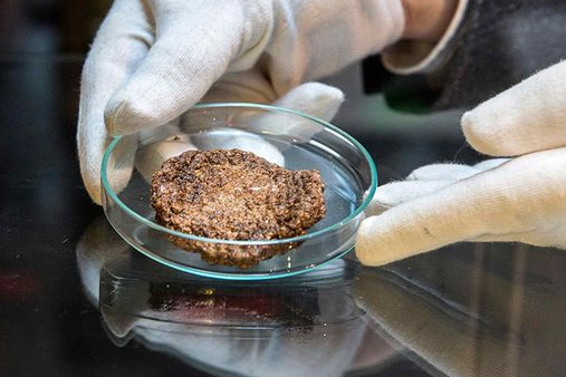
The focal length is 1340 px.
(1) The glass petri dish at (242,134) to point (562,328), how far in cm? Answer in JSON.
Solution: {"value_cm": 15.5}
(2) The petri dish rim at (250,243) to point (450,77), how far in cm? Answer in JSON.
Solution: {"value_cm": 21.5}
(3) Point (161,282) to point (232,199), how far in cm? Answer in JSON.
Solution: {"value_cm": 4.1}
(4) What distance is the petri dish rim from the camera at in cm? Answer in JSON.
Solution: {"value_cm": 45.1}
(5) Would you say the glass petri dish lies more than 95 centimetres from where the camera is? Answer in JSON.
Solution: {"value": false}
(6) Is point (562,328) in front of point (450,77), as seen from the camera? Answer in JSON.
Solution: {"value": true}
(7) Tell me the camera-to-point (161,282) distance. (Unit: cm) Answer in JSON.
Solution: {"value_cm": 46.4}
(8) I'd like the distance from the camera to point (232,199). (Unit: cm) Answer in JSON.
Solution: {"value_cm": 48.3}
